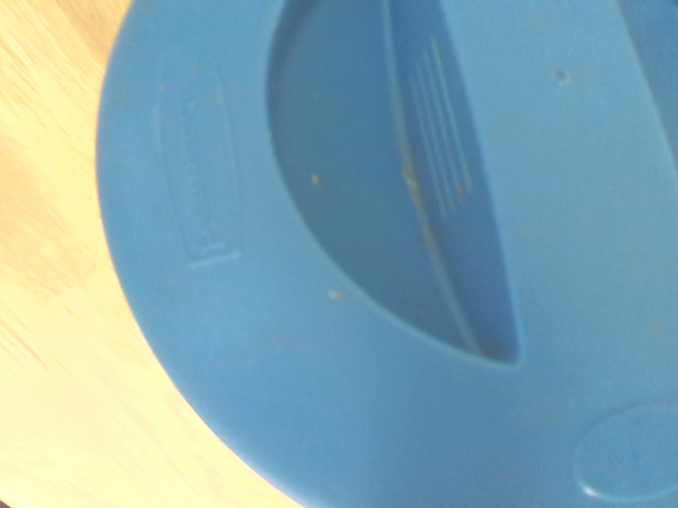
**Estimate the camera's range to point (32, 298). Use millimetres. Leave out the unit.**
357

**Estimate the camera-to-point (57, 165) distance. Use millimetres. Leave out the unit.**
326

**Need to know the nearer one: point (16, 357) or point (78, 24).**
point (78, 24)

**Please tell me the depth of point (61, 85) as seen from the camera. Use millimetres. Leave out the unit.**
309

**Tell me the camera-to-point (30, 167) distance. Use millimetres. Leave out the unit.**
323

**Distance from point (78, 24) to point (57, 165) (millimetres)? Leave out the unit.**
71

